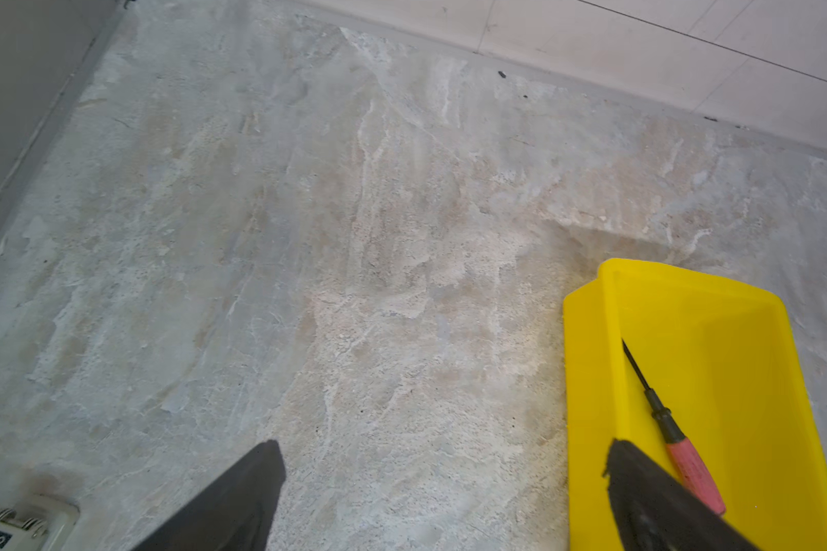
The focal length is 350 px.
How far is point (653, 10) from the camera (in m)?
0.390
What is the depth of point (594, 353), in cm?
27.2
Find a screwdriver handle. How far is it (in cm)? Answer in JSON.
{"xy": [692, 468], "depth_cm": 29.4}
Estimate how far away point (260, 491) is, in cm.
8.0
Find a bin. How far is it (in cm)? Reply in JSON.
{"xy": [714, 319], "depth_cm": 34.3}
